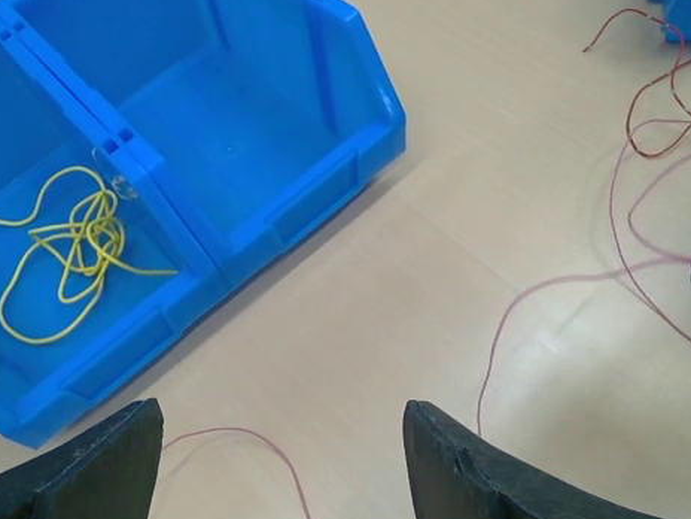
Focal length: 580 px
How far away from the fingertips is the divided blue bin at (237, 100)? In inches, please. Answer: About 14.9 inches from the divided blue bin at (237, 100).
